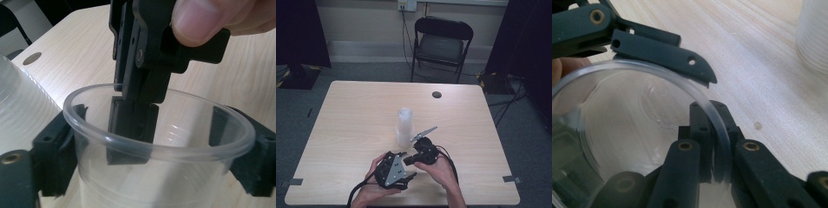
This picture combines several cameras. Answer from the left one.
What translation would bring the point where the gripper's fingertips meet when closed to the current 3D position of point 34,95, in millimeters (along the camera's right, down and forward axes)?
(-95, -15, 45)

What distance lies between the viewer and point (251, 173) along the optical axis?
7.4 cm

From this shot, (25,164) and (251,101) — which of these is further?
(251,101)

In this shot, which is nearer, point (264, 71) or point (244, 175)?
point (244, 175)

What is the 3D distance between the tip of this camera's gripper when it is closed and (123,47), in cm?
4.4

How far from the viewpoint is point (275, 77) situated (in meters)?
0.198

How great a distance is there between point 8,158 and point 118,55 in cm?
8.3

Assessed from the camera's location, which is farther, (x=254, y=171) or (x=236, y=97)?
(x=236, y=97)

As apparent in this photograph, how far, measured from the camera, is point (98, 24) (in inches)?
17.42

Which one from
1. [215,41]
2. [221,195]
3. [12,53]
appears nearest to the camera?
[215,41]

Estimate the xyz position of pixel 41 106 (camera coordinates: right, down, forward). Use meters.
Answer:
(-0.087, 0.002, 0.163)

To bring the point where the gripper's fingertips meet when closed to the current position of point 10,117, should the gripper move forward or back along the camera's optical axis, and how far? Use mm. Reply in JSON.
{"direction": "forward", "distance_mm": 27}

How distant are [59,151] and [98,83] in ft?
0.730

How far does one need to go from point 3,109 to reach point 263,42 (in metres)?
0.287

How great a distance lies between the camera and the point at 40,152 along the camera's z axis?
66mm

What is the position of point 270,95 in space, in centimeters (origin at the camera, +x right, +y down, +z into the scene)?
(12.7, -0.8, 18.5)

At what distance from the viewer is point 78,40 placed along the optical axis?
418 mm

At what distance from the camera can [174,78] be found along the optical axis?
0.791 ft

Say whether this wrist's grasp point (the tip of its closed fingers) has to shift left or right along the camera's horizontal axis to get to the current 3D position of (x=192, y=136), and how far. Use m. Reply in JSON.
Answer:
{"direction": "right", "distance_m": 0.028}

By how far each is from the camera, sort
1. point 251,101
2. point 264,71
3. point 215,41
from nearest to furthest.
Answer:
point 215,41 → point 251,101 → point 264,71

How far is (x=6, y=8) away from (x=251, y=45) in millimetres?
1046

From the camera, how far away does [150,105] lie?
0.327 feet

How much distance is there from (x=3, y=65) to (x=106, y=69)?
0.173 meters

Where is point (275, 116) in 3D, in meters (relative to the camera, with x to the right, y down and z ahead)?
(0.122, 0.011, 0.170)

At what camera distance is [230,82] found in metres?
0.210

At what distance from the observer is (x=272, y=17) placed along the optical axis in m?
0.095

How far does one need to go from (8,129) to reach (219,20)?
0.158 meters
